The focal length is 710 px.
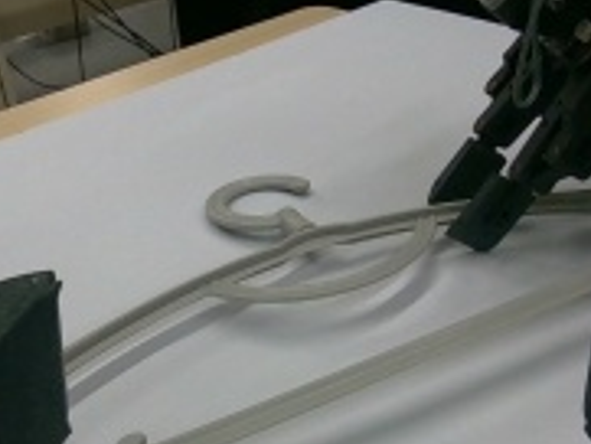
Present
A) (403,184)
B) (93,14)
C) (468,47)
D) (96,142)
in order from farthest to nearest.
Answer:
1. (93,14)
2. (468,47)
3. (96,142)
4. (403,184)

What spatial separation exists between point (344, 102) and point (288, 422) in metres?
0.29

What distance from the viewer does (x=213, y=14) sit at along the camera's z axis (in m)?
1.48

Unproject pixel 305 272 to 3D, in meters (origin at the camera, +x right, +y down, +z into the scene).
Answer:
(0.004, 0.025, 0.342)

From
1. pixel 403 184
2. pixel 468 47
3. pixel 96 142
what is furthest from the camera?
pixel 468 47

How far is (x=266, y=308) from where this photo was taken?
321 mm

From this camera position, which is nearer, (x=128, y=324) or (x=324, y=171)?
(x=128, y=324)

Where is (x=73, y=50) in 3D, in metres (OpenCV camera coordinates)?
(-0.660, -0.506, 2.106)

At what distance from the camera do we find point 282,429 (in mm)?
261

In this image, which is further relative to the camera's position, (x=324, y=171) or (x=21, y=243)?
(x=324, y=171)

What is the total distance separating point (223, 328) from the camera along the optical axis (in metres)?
0.31

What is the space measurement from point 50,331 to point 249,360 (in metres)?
0.20

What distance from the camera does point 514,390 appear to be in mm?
276

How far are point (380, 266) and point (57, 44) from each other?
2.02 meters

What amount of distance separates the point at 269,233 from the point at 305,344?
8.2 cm

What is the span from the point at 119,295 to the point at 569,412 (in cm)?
20.0

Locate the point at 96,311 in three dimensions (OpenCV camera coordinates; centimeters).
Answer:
(-9.1, 4.1, 32.0)

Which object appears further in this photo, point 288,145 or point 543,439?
point 288,145

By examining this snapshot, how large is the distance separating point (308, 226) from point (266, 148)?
0.376ft

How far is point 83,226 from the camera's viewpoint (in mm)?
381

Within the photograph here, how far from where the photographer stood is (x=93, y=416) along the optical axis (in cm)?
26.7

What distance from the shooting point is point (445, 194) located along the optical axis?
366 mm

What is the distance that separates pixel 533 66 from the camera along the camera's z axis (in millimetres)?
330
